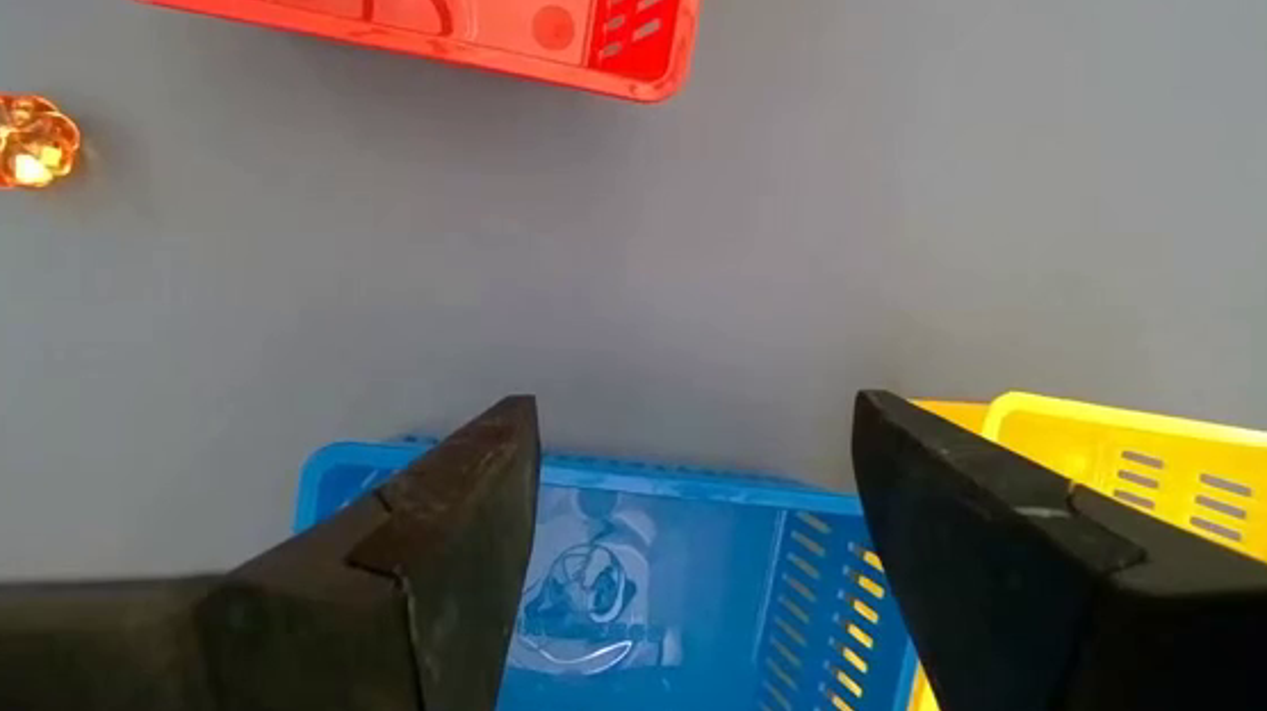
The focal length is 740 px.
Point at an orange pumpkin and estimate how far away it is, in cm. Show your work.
Location: (12, 140)
Opposite edges: (17, 96), (17, 185)
Span in the image = 185 - 96 = 89 px
Real span: about 2.1 cm
Depth = focal length * real span / span in the image = 740 * 2.1 / 89 = 17.5 cm
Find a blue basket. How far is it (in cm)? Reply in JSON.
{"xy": [579, 566], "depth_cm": 22.2}
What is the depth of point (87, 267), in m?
0.185
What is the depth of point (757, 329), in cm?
22.9
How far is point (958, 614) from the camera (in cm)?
7.8
